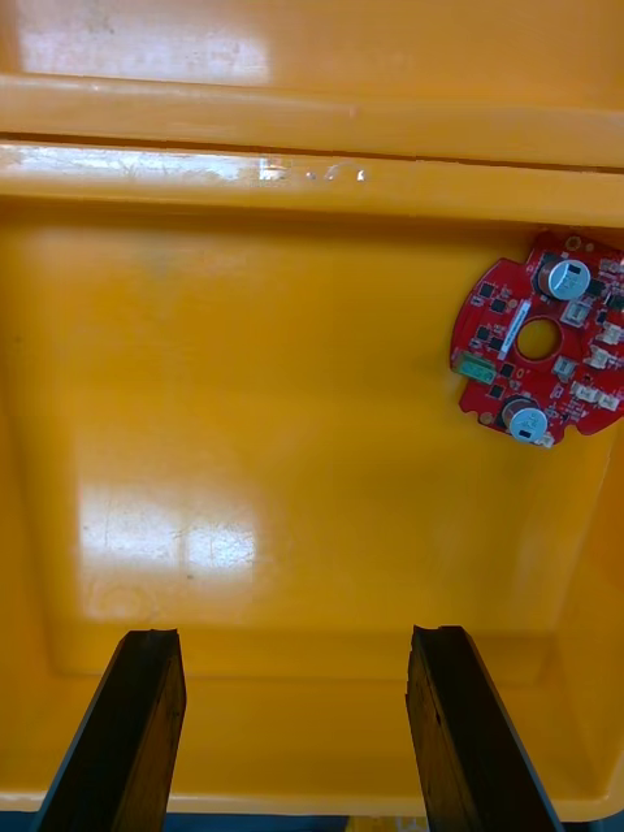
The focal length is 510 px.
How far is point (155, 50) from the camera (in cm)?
19.1
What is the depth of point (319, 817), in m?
0.297
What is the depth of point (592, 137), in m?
0.147
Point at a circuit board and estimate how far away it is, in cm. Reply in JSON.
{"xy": [541, 339], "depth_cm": 23.0}
